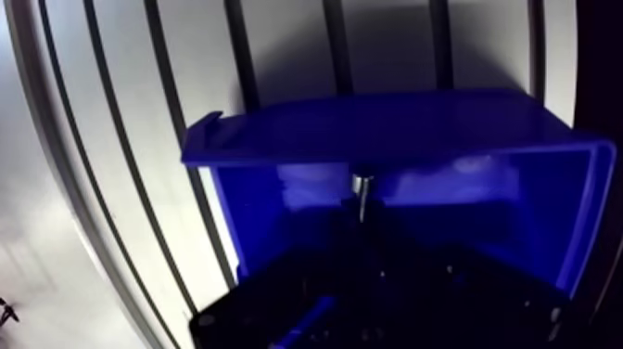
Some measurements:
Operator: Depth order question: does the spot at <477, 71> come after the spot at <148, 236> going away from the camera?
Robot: no
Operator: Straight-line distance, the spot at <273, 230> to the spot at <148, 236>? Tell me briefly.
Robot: ~11.6 cm
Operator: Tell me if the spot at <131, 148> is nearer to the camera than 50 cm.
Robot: yes
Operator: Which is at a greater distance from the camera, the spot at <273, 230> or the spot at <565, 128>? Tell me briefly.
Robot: I'd go with the spot at <273, 230>.
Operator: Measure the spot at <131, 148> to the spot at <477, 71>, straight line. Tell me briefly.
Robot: approx 21.9 cm
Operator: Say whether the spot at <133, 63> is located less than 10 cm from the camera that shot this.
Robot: no
